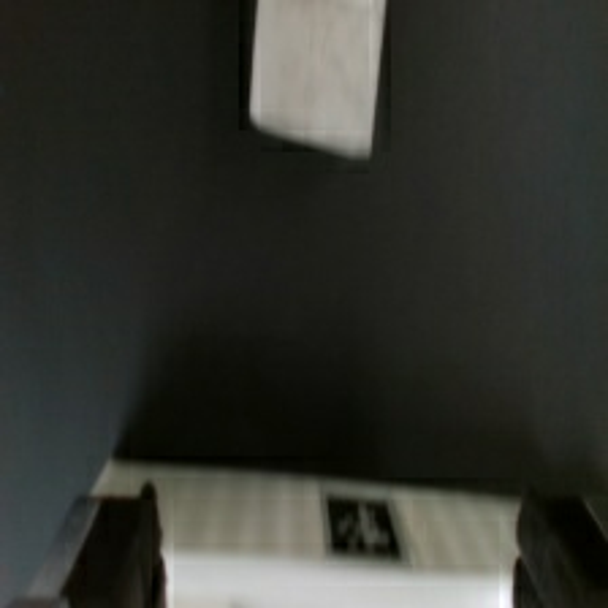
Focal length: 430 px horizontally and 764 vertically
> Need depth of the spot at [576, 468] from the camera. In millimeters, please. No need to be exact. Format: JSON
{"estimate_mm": 148}
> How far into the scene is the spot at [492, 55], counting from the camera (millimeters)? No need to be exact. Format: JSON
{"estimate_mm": 132}
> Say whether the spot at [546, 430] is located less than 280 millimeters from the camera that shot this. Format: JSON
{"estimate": true}
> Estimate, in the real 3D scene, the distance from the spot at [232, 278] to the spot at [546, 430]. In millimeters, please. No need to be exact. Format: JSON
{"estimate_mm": 109}
